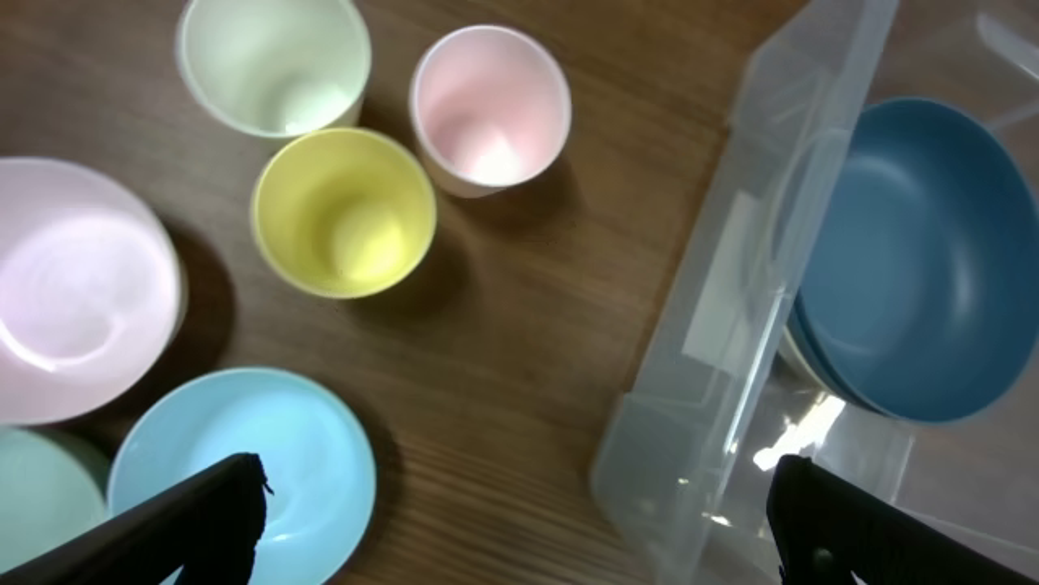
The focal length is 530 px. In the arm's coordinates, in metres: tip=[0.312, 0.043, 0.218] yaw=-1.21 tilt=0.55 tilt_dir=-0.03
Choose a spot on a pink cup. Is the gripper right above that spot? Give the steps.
Pink cup: at (489, 104)
Going straight down, the gripper lands at: (431, 365)
Gap right in the picture ~ 0.030 m
Gap up in the picture ~ 0.156 m
Picture right, in the arm's axes = (cos(yaw), sin(yaw)) = (cos(-1.21), sin(-1.21)) = (0.353, -0.936)
Picture up, in the arm's axes = (-sin(yaw), cos(yaw)) = (0.936, 0.353)
Move = gap right * picture right + gap up * picture up = 0.030 * (0.353, -0.936) + 0.156 * (0.936, 0.353) = (0.157, 0.027) m
Goal = tip + move = (0.312, 0.043) + (0.157, 0.027) = (0.469, 0.070) m
Length of the move = sqrt(0.157**2 + 0.027**2) = 0.159 m
Lined up (within 0.02 m)? 0.159 >= 0.02, so no
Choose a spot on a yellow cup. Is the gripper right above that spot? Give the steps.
Yellow cup: at (344, 200)
Going straight down, the gripper lands at: (431, 365)
Gap right in the picture ~ -0.053 m
Gap up in the picture ~ 0.096 m
Picture right, in the arm's axes = (cos(yaw), sin(yaw)) = (cos(-1.21), sin(-1.21)) = (0.353, -0.936)
Picture up, in the arm's axes = (-sin(yaw), cos(yaw)) = (0.936, 0.353)
Move = gap right * picture right + gap up * picture up = -0.053 * (0.353, -0.936) + 0.096 * (0.936, 0.353) = (0.071, 0.083) m
Goal = tip + move = (0.312, 0.043) + (0.071, 0.083) = (0.383, 0.126) m
Length of the move = sqrt(0.071**2 + 0.083**2) = 0.109 m
Lined up (within 0.02 m)? 0.109 >= 0.02, so no
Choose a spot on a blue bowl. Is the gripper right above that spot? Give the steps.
Blue bowl: at (914, 307)
Going straight down, the gripper lands at: (431, 365)
Gap right in the picture ~ 0.343 m
Gap up in the picture ~ 0.039 m
Picture right, in the arm's axes = (cos(yaw), sin(yaw)) = (cos(-1.21), sin(-1.21)) = (0.353, -0.936)
Picture up, in the arm's axes = (-sin(yaw), cos(yaw)) = (0.936, 0.353)
Move = gap right * picture right + gap up * picture up = 0.343 * (0.353, -0.936) + 0.039 * (0.936, 0.353) = (0.158, -0.307) m
Goal = tip + move = (0.312, 0.043) + (0.158, -0.307) = (0.470, -0.264) m
Length of the move = sqrt(0.158**2 + (-0.307)**2) = 0.345 m
Lined up (within 0.02 m)? 0.345 >= 0.02, so no
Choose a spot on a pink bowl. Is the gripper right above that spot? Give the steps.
Pink bowl: at (91, 286)
Going straight down, the gripper lands at: (431, 365)
Gap right in the picture ~ -0.181 m
Gap up in the picture ~ 0.043 m
Picture right, in the arm's axes = (cos(yaw), sin(yaw)) = (cos(-1.21), sin(-1.21)) = (0.353, -0.936)
Picture up, in the arm's axes = (-sin(yaw), cos(yaw)) = (0.936, 0.353)
Move = gap right * picture right + gap up * picture up = -0.181 * (0.353, -0.936) + 0.043 * (0.936, 0.353) = (-0.024, 0.185) m
Goal = tip + move = (0.312, 0.043) + (-0.024, 0.185) = (0.288, 0.228) m
Length of the move = sqrt((-0.024)**2 + 0.185**2) = 0.187 m
Lined up (within 0.02 m)? 0.187 >= 0.02, so no
